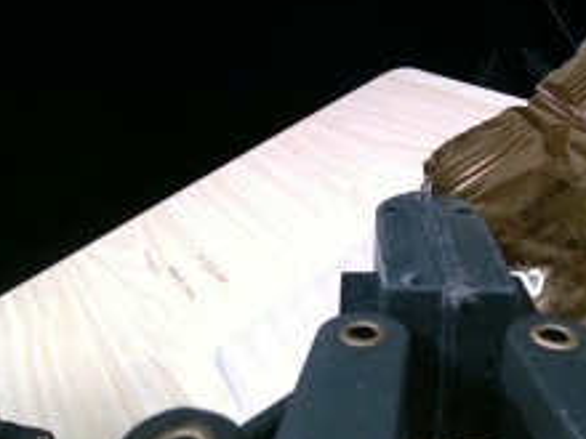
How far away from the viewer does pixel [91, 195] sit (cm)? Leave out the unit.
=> 106.0
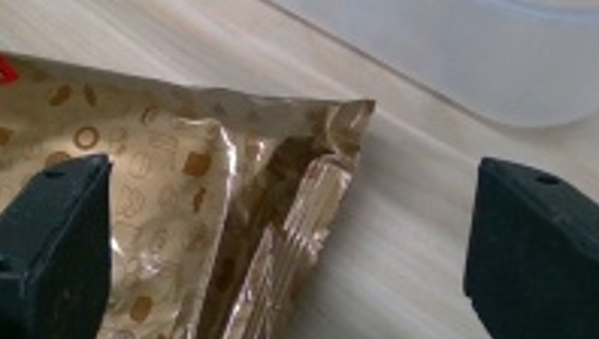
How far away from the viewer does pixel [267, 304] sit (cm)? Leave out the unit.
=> 11.2
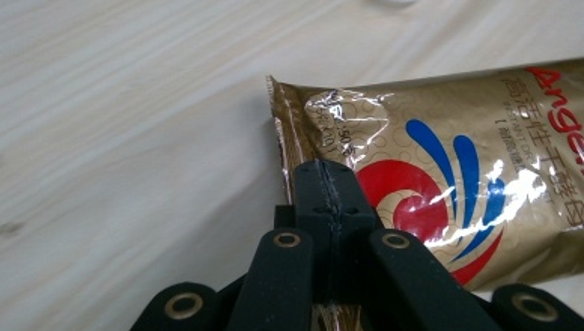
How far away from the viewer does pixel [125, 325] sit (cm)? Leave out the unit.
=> 10.6
